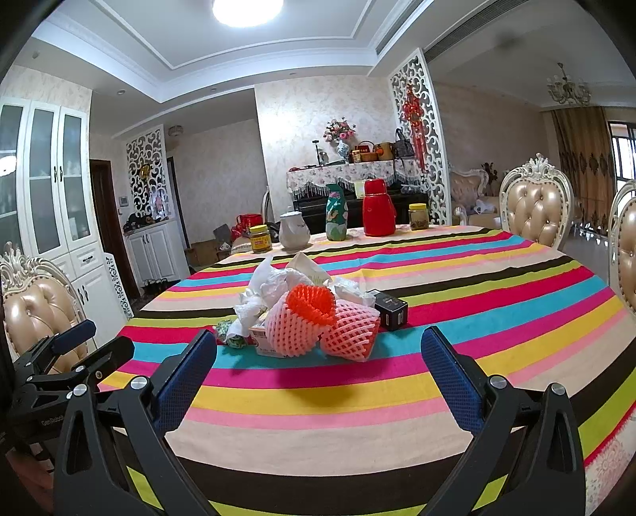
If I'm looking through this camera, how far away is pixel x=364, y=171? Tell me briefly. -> The distance between the lens and pixel x=364, y=171 is 264 centimeters.
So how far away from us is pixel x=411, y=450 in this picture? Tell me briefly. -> Looking through the camera, pixel x=411, y=450 is about 17 centimeters away.
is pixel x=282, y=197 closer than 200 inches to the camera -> yes
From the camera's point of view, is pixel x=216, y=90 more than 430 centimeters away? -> no
